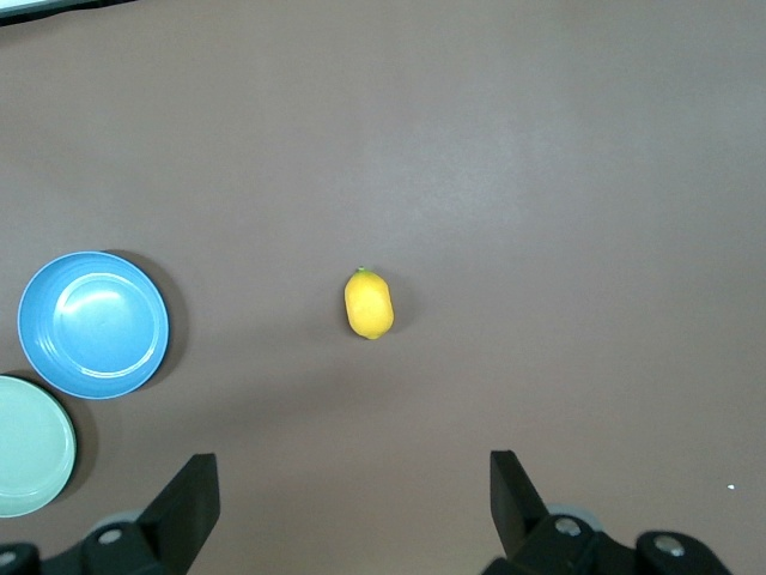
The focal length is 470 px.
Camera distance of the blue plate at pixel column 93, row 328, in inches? Its depth is about 24.5 inches.
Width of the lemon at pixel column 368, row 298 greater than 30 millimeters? yes
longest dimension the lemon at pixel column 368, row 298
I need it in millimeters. Roughly 91 millimeters.
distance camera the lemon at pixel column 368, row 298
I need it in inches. About 22.4 inches.
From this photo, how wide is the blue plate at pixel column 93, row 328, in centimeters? Around 19.7 centimeters, I'd say.
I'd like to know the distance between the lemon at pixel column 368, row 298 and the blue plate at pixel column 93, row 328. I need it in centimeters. Approximately 37.9 centimeters.
